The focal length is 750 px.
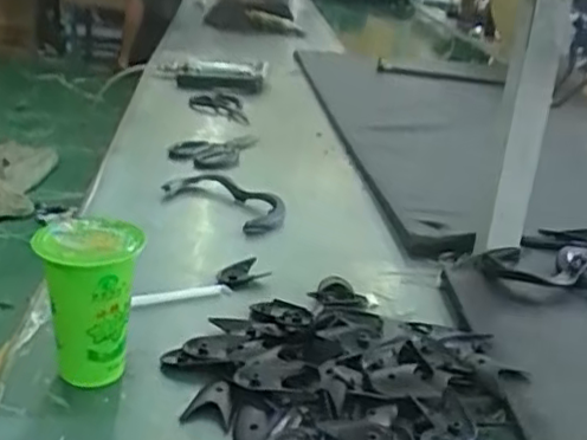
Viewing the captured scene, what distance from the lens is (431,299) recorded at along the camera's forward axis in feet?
2.673

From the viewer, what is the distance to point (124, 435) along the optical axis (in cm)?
58.2

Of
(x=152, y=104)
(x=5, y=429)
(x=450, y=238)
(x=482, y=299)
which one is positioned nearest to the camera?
(x=5, y=429)

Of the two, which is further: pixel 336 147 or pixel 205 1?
pixel 205 1

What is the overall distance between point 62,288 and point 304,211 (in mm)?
543

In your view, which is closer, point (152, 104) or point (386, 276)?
point (386, 276)

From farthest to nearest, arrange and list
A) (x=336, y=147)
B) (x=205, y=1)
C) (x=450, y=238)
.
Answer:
(x=205, y=1) > (x=336, y=147) > (x=450, y=238)

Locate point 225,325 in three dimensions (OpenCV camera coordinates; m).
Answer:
(-0.066, 0.103, 0.724)

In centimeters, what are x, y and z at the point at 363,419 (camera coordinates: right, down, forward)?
(5.7, 16.3, 61.1)

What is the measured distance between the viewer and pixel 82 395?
62.2 centimetres

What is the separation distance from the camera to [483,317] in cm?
76.7

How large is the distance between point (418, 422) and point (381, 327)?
116 mm

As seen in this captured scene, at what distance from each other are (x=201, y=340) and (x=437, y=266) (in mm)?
343

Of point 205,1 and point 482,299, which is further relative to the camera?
point 205,1

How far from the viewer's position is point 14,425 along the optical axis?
1.901 feet

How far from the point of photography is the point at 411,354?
2.272 ft

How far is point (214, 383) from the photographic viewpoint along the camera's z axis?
0.643 meters

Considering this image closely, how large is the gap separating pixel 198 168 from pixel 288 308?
401mm

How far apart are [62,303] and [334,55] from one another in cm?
130.3

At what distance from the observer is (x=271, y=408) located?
0.621 meters

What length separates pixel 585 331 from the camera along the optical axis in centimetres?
78.3

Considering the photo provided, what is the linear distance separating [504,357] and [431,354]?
0.236 feet

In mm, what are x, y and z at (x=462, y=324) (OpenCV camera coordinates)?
(172, 107, 764)
